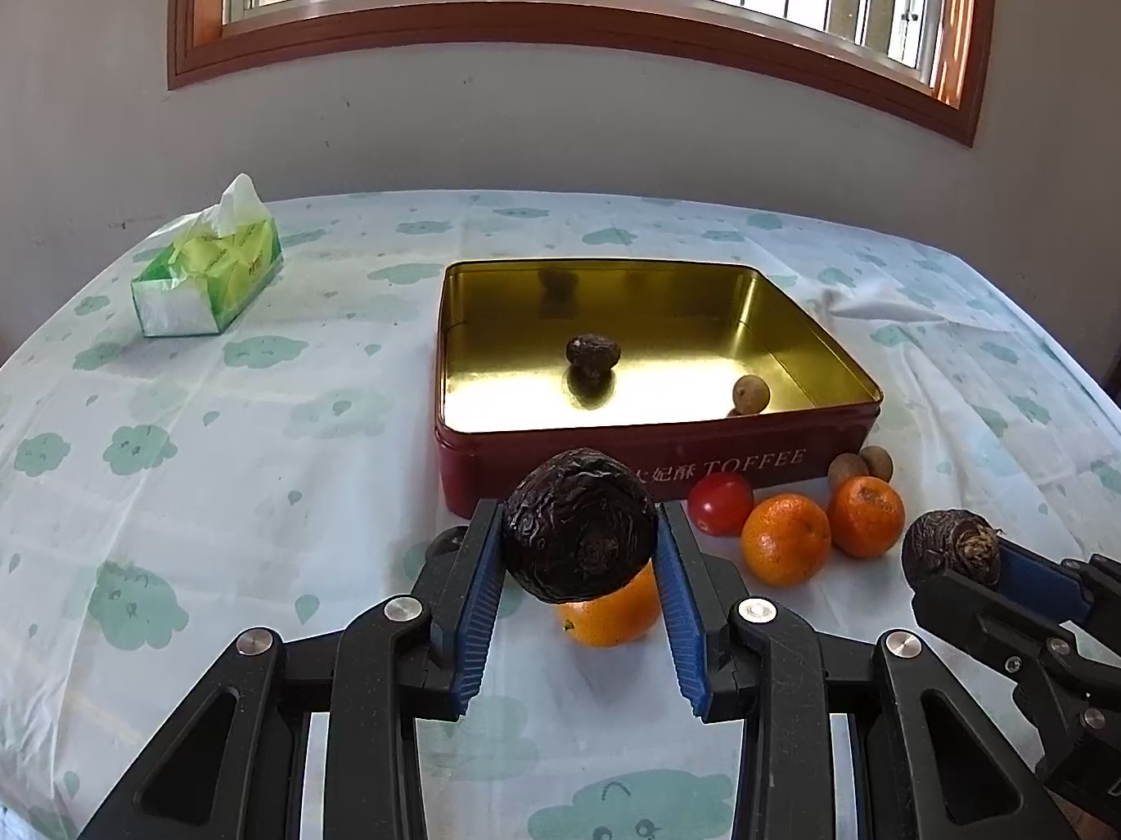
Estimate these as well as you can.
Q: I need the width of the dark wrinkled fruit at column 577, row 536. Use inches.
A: About 1.4 inches
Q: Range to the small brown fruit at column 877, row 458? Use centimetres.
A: About 24.6 centimetres
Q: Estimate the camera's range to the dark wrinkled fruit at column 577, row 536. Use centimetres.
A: About 10.6 centimetres
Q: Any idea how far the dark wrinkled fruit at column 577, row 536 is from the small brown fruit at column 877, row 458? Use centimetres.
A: About 22.0 centimetres
